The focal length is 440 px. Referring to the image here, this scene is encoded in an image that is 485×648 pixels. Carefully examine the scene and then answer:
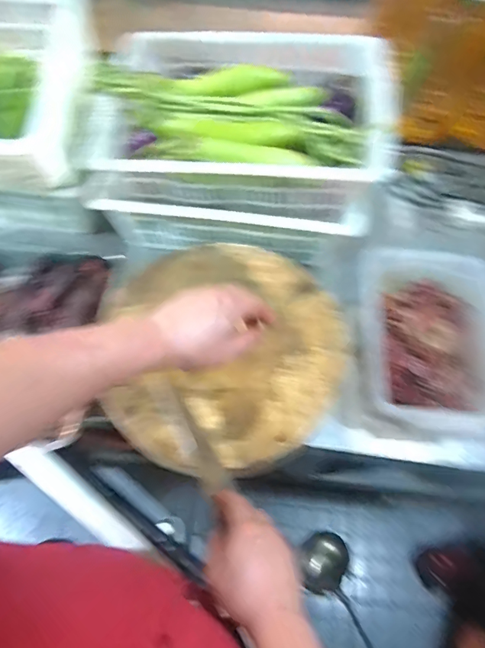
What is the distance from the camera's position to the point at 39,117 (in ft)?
2.56

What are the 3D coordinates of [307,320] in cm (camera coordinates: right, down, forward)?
(11.5, -0.6, 77.3)

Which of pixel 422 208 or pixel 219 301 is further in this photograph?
pixel 422 208

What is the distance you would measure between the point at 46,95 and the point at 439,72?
0.87 meters

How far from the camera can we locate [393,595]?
51.72 inches

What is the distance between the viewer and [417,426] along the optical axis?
28.69 inches

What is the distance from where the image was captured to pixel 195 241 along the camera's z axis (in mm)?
860

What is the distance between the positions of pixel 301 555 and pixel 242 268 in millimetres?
752

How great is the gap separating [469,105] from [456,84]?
6.7cm

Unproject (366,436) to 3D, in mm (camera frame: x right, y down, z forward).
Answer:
(214, 195, 756)

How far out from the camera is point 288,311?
2.563 feet

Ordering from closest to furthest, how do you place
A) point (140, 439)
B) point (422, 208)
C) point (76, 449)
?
point (140, 439), point (422, 208), point (76, 449)

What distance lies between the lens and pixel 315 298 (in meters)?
0.78

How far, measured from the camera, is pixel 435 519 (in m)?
1.37

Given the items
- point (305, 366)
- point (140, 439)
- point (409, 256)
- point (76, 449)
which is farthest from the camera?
point (76, 449)

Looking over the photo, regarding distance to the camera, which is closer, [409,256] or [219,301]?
[219,301]

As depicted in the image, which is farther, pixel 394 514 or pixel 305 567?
pixel 394 514

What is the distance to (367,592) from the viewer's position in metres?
1.35

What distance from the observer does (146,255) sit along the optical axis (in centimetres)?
93.5

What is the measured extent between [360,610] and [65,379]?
1366mm

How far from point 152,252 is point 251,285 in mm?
256

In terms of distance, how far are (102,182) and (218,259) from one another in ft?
0.85

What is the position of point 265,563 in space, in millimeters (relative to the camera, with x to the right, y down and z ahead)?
(22, 230, 421)
